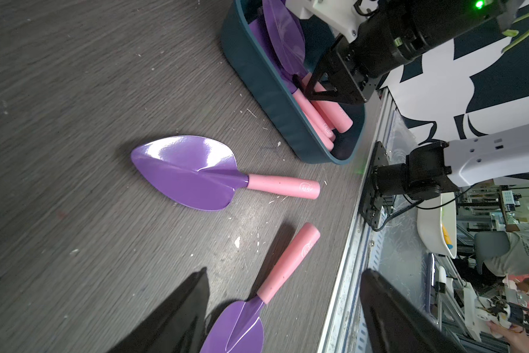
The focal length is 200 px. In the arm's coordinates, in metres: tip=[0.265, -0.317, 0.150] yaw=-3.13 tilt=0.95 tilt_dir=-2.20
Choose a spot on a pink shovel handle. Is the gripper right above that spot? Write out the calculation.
Pink shovel handle: at (284, 184)
Where the gripper would land: (280, 283)
Error right in the image: about 0.091 m
Error up in the image: about 0.069 m
Image right, in the arm's axes = (cos(yaw), sin(yaw)) = (cos(-3.13), sin(-3.13)) = (-1.000, -0.012)
Image up, in the arm's axes = (-sin(yaw), cos(yaw)) = (0.012, -1.000)
Move = error right * image right + error up * image up = 0.091 * (-1.000, -0.012) + 0.069 * (0.012, -1.000) = (-0.090, -0.070) m
Target = tip + move = (0.265, -0.317) + (-0.090, -0.070) = (0.175, -0.387) m
Length of the move = sqrt((-0.090)^2 + (-0.070)^2) = 0.114 m
Lined up (within 0.02 m)? 0.114 >= 0.02, so no
